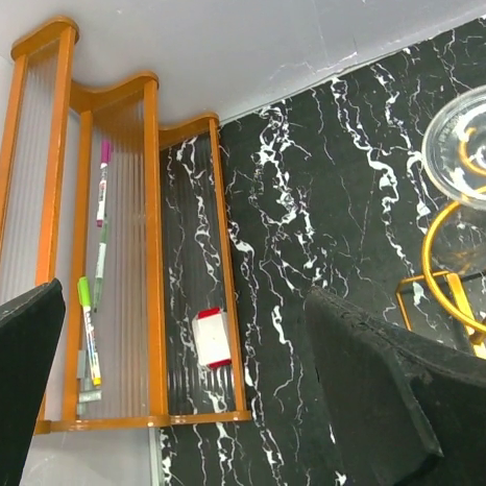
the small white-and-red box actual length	8.0 cm
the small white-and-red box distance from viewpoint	58.5 cm
